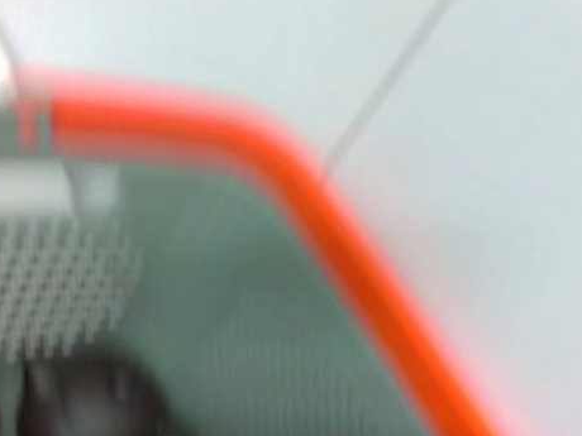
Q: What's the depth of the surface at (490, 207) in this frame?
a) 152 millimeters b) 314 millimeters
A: b
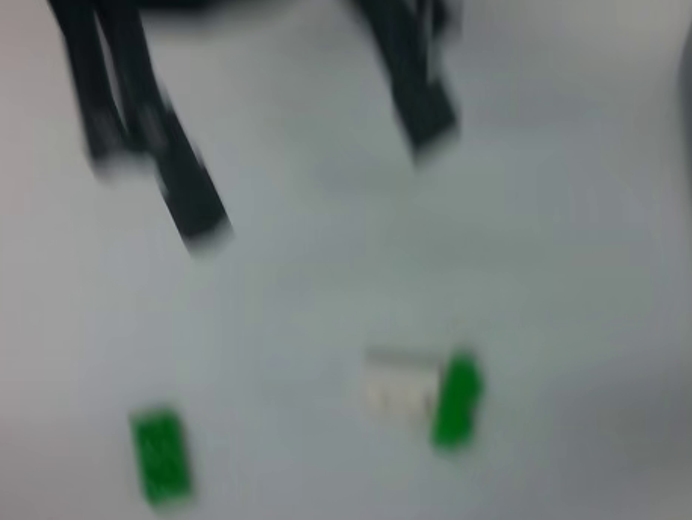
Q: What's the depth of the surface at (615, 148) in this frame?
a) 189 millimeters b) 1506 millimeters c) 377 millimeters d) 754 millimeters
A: c
